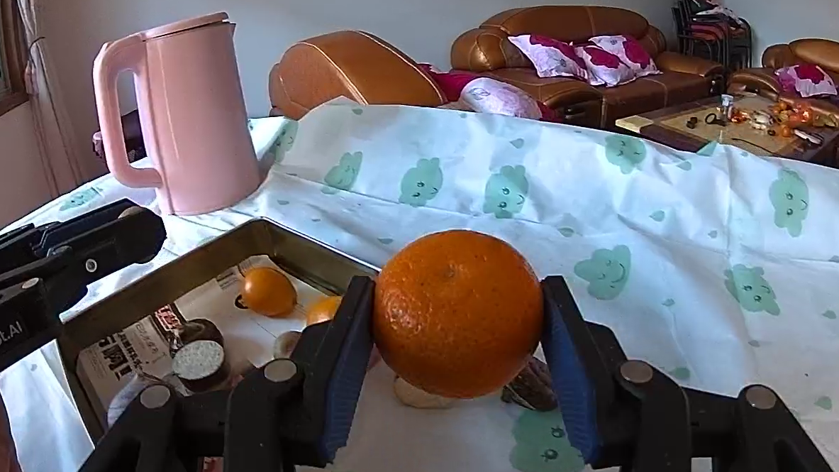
Side to side, the width of the orange is about 4 cm.
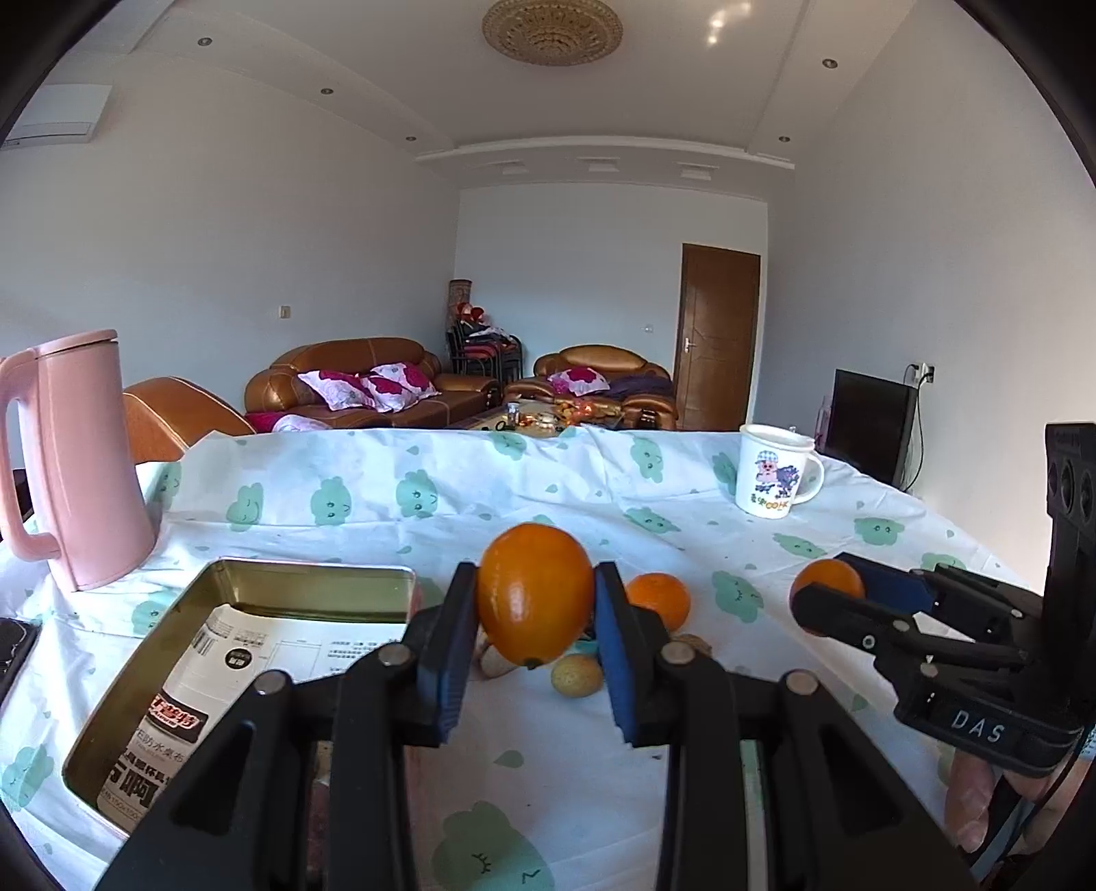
Side to side, the width of the round orange fruit is about 3 cm.
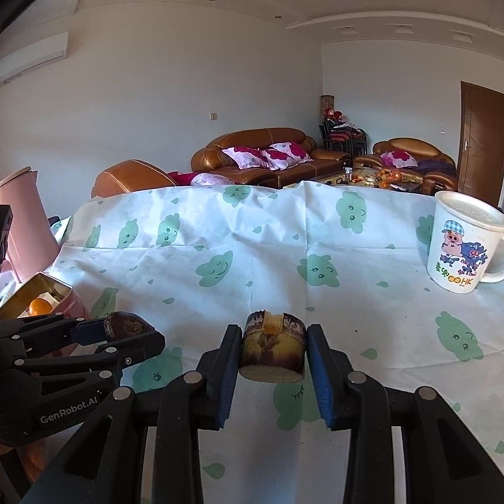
Side to side, the width of the cut brown chunk is about 3 cm.
